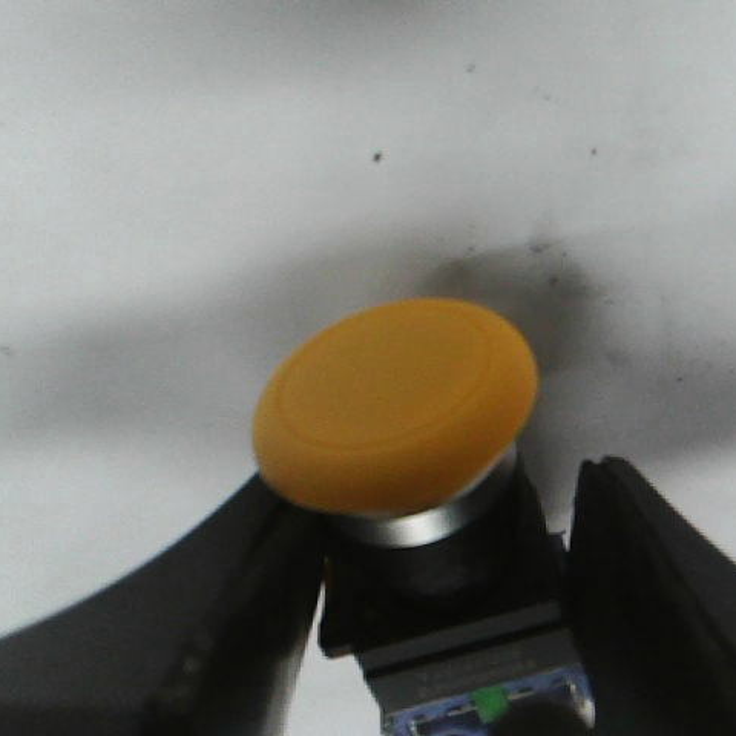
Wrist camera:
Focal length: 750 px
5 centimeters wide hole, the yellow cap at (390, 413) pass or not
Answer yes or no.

Yes.

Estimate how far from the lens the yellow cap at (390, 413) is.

Looks like 0.094 meters.

